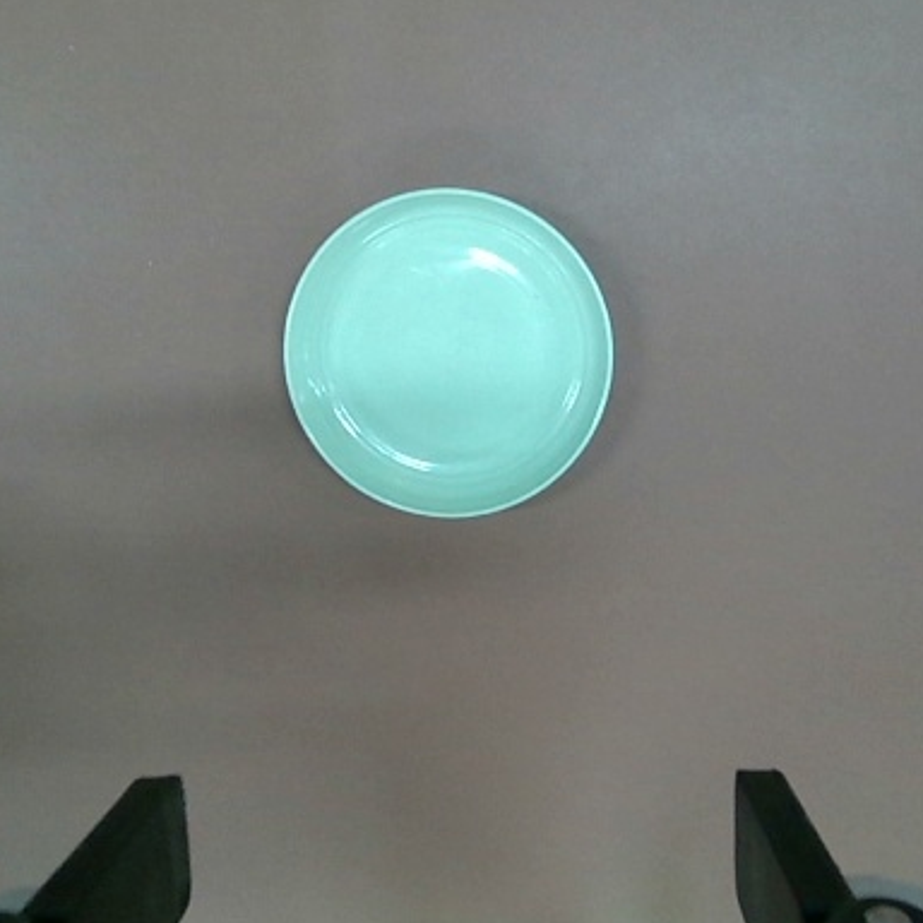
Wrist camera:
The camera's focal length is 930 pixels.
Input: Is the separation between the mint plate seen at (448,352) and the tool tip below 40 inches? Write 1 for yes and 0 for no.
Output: 1
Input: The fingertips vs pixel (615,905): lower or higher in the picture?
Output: higher
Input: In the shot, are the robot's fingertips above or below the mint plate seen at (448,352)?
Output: below
